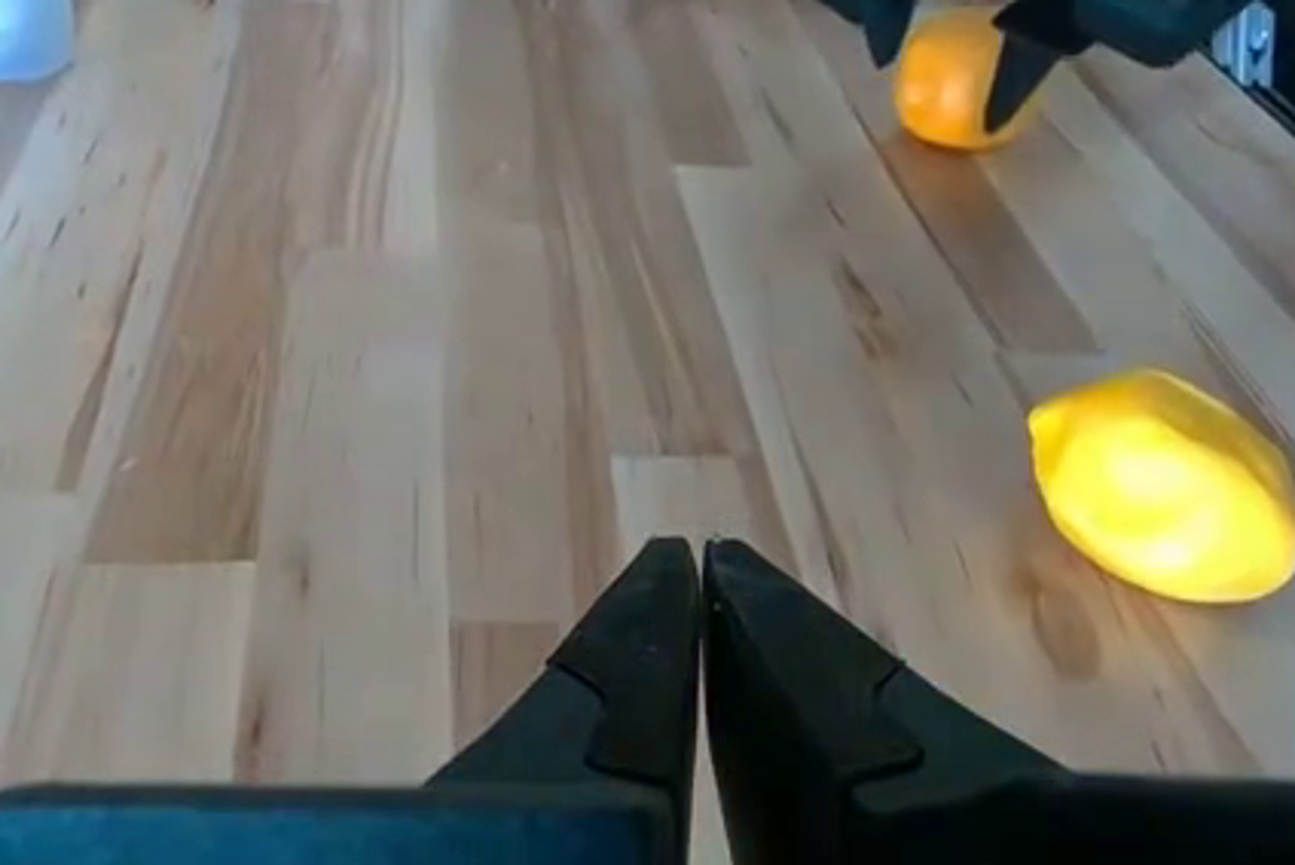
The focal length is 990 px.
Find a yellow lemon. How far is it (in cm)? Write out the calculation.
Location: (1162, 475)
Endpoints: (1111, 569), (1221, 404)
Span in the image = sqrt((1221 - 1111)^2 + (569 - 404)^2) = 198 px
True span: about 4.9 cm
Depth = focal length * true span / span in the image = 990 * 4.9 / 198 = 24.5 cm
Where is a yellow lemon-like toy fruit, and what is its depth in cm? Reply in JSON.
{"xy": [945, 77], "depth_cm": 38.9}
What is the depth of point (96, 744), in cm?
19.6
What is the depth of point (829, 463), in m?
0.277
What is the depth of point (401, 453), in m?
0.258
